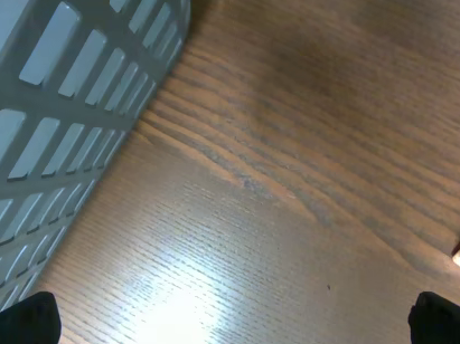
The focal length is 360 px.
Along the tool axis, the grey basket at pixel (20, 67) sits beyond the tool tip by 5 centimetres.
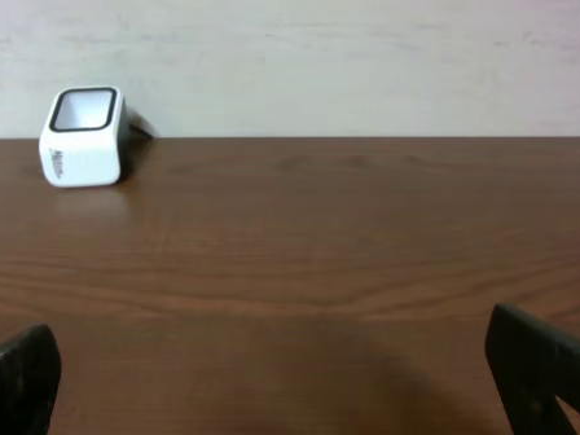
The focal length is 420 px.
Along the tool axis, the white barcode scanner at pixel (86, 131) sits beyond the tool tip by 39 centimetres.
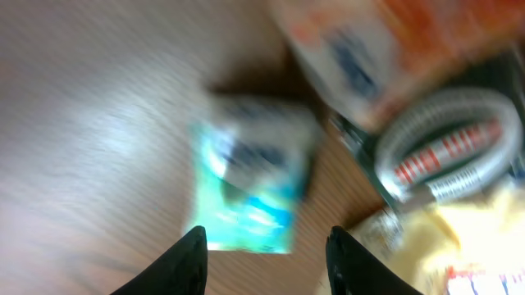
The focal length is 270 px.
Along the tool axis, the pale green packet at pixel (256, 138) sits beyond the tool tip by 3 centimetres.
